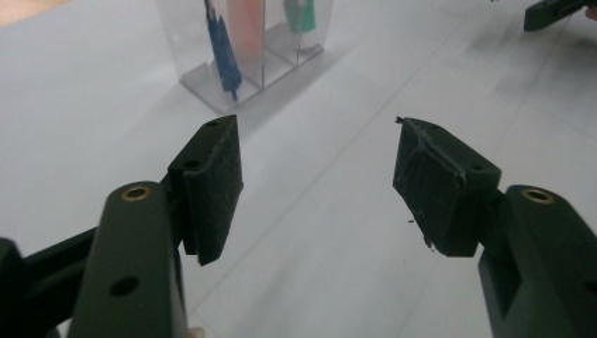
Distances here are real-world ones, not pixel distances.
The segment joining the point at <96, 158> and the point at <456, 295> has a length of 24 cm.
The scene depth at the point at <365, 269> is 18 cm.
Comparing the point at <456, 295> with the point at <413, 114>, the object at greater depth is the point at <413, 114>.
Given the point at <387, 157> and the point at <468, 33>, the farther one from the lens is the point at <468, 33>.
